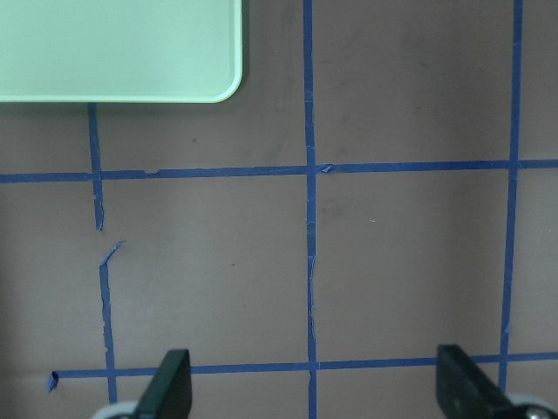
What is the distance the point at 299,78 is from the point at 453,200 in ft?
0.75

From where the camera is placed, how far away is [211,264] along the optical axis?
0.48 m

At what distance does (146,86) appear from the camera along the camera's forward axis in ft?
1.47

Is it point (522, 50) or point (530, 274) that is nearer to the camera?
point (522, 50)

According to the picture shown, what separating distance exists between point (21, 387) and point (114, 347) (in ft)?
0.41

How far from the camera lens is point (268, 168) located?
46.4 centimetres

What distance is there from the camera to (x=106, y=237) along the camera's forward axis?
0.47 meters

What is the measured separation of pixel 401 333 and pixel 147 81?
0.42m

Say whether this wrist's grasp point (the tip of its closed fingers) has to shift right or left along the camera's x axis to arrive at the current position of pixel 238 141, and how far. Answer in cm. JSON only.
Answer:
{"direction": "left", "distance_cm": 5.9}

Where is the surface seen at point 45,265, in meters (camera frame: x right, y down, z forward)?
(-0.273, 0.064, 0.470)

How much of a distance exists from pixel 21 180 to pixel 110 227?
0.11 meters

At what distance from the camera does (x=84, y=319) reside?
0.48 metres

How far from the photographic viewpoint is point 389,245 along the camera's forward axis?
48.0 cm

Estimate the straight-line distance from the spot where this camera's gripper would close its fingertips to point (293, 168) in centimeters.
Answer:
32.2

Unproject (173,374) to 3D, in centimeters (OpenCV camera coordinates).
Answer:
(-3.4, 5.1, 12.7)

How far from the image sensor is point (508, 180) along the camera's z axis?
0.47 m

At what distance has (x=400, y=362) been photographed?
0.50m

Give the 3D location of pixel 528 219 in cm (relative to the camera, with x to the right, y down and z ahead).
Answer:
(29.6, 1.0, 48.1)

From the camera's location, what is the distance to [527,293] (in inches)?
19.39

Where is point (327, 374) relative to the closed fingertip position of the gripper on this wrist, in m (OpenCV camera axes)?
(0.046, 0.144, 0.338)

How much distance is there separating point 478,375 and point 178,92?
1.357 feet

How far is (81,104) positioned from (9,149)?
0.319 feet

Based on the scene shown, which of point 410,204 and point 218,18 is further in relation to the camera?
point 410,204

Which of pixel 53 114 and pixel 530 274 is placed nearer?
pixel 53 114

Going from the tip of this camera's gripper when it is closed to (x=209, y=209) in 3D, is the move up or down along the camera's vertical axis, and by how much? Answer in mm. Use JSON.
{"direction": "up", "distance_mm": 60}
